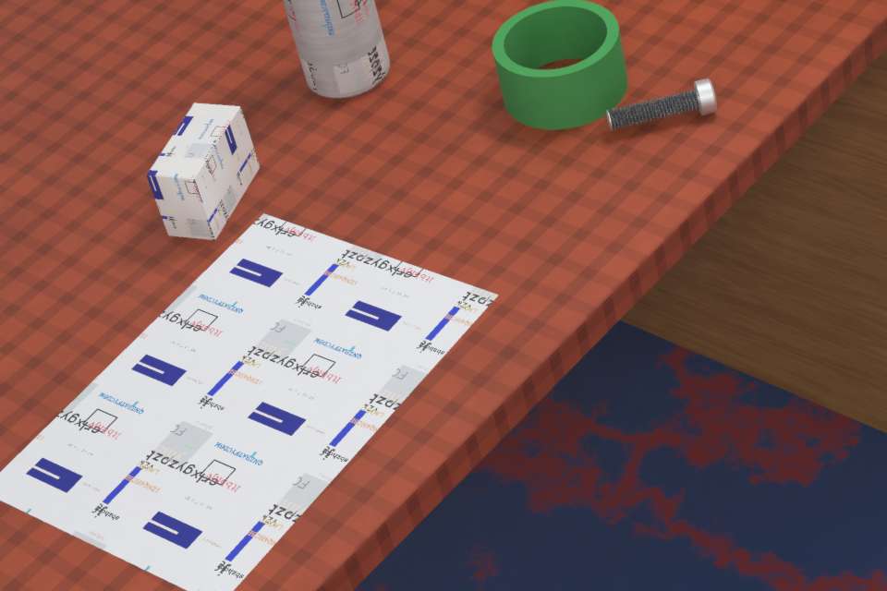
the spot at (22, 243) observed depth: 1.61 meters
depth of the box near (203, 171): 1.54 meters
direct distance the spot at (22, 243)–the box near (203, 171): 0.16 meters
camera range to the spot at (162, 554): 1.35 meters
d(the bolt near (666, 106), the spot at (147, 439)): 0.44 meters
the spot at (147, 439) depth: 1.43 meters
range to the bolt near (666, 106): 1.55 meters
